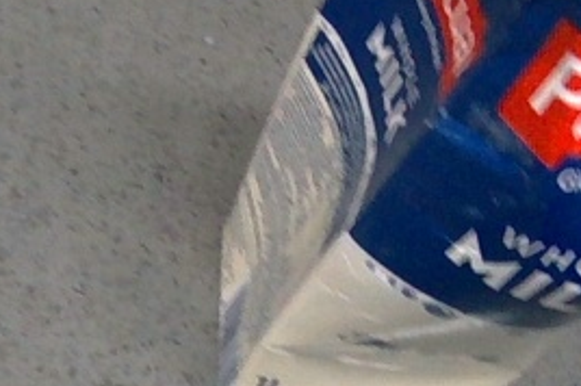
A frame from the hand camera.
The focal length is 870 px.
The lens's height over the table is two hundred forty-eight millimetres.
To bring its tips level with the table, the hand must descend one hundred fifty-eight millimetres.
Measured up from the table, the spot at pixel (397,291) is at one hundred seven millimetres.
